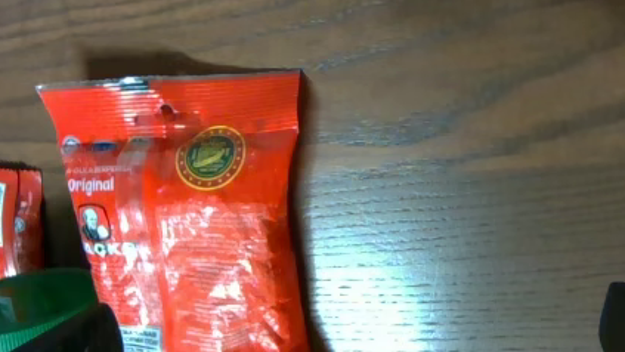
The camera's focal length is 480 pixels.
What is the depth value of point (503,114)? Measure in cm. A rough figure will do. 18 cm
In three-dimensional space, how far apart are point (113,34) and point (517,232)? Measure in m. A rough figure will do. 0.20 m
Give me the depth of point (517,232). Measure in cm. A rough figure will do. 19 cm
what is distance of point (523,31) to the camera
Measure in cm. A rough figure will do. 17 cm
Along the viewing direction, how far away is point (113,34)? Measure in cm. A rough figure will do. 22 cm
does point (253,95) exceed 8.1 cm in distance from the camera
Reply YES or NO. YES
